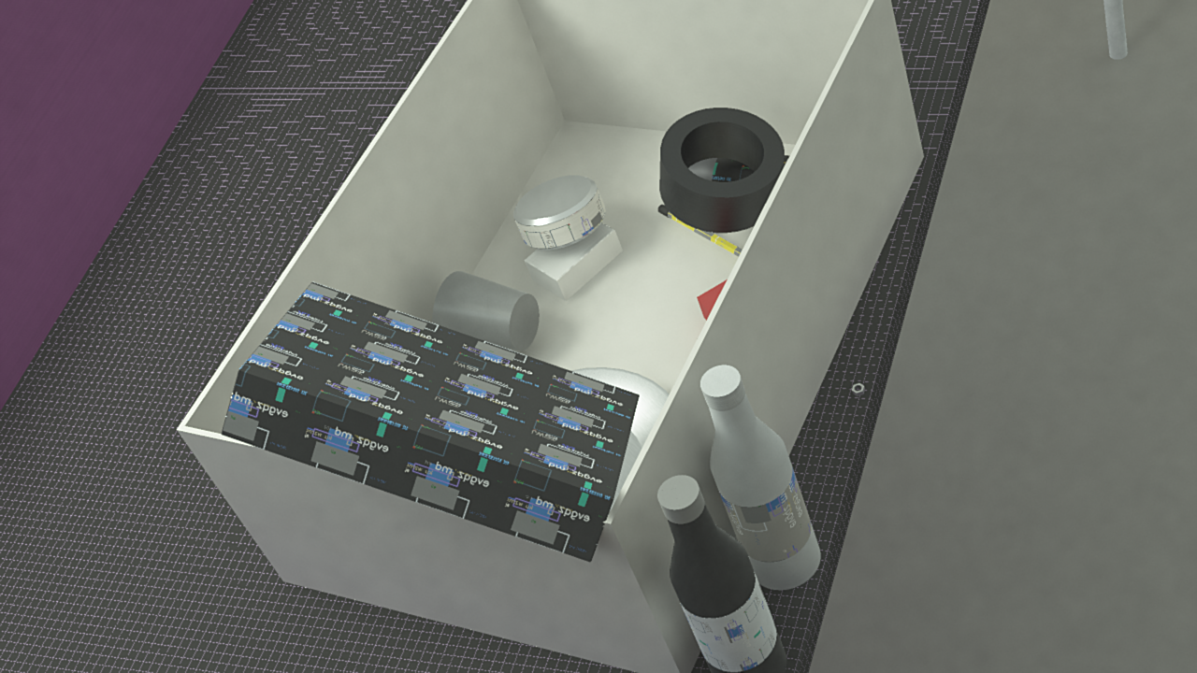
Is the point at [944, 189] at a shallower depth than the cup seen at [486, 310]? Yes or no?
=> No.
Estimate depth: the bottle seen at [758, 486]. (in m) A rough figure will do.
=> I'd estimate 1.4m.
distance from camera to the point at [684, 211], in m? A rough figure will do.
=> Depth: 1.7m.
